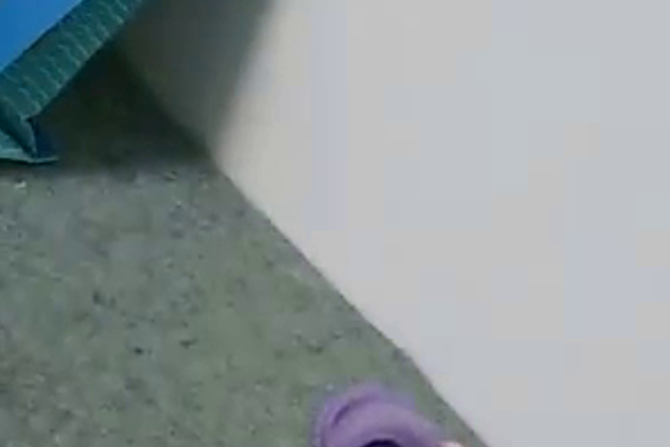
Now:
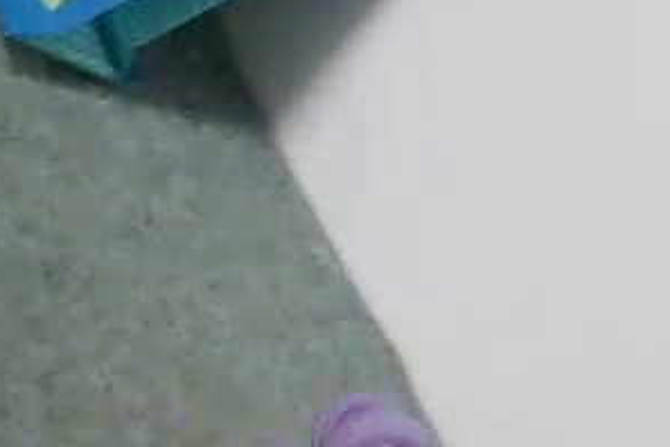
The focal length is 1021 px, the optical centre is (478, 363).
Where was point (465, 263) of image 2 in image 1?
[447, 244]
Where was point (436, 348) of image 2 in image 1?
[444, 343]
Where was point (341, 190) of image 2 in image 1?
[300, 203]
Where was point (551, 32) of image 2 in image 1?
out of view
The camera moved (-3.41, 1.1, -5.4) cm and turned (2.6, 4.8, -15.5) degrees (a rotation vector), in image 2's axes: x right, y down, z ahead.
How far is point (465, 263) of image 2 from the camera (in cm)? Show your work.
Match in image 1: (447, 244)
Lens distortion: small
With the camera's turn undone = (447, 244) rotated by (-2.6, -4.8, 15.5) degrees = (389, 274)
Shift in x = 389 - 465 = -76 px
Pixels from centre = 389 - 478 = -89 px
Depth = (focal length × move right - pixels from centre × move ahead) / shift = (1021 × (-3.41) - (-89) × (-5.4)) / (-76) = (-3481.61 - 480.6) / (-76) = -3962.21 / (-76) = 52.1 cm
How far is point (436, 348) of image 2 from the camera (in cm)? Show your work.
Match in image 1: (444, 343)
Lens distortion: small
With the camera's turn undone = (444, 343) rotated by (-2.6, -4.8, 15.5) degrees = (359, 369)
Shift in x = 359 - 436 = -77 px
Pixels from centre = 359 - 478 = -119 px
Depth = (focal length × move right - pixels from centre × move ahead) / shift = (1021 × (-3.41) - (-119) × (-5.4)) / (-77) = (-3481.61 - 642.6) / (-77) = -4124.21 / (-77) = 53.6 cm
